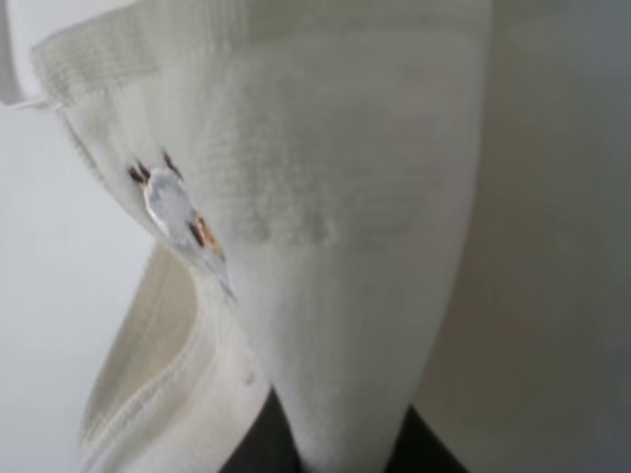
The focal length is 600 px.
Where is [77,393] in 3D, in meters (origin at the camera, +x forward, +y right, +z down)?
(0.379, -0.150, 0.097)

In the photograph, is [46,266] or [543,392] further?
[46,266]

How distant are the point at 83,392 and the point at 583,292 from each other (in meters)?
0.315

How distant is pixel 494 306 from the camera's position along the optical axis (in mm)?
167

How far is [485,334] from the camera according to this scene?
6.69 inches

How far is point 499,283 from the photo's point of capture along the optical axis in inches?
6.49

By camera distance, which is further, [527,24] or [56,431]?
[56,431]

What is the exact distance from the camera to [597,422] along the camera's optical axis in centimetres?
15.0

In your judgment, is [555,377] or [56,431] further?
[56,431]

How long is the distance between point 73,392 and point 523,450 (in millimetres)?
304

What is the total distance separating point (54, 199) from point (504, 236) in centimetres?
28.8

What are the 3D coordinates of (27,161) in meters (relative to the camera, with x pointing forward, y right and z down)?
(0.381, -0.182, -0.048)

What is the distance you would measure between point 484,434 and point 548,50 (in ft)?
0.347

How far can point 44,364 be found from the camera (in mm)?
411

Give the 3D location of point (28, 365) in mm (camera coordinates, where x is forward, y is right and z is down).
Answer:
(434, -207, 91)

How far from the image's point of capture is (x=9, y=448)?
498 millimetres

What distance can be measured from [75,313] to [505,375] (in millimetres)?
280

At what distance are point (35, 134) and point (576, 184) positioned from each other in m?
0.323

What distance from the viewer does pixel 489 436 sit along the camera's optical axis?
0.173 meters

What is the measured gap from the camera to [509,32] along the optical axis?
0.153 m

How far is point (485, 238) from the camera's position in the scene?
0.545ft
